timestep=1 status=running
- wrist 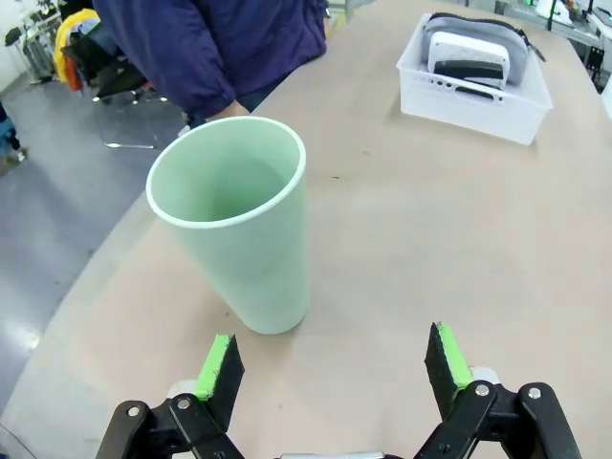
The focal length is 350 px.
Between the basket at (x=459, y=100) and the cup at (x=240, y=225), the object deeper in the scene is the basket.
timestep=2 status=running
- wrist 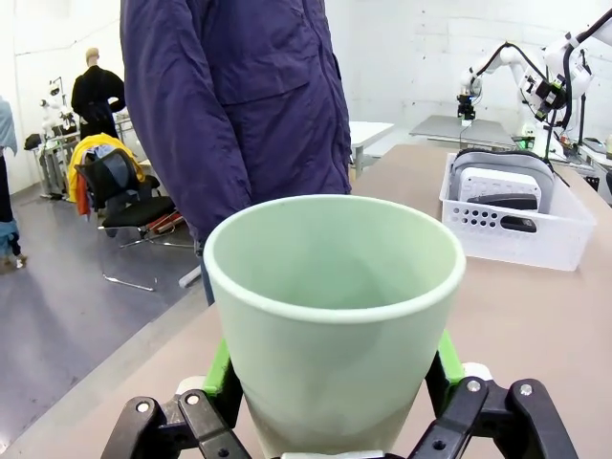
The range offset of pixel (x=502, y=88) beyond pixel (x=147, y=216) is 25 inches.
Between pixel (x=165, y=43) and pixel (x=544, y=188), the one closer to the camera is pixel (x=165, y=43).
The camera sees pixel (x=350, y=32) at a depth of 125 inches.
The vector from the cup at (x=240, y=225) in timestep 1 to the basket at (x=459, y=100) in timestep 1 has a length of 15 inches.
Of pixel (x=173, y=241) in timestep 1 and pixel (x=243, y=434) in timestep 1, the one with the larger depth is pixel (x=173, y=241) in timestep 1.
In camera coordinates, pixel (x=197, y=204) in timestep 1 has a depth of 9 inches.
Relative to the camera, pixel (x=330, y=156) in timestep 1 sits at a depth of 16 inches.
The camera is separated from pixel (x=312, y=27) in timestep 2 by 20 inches.
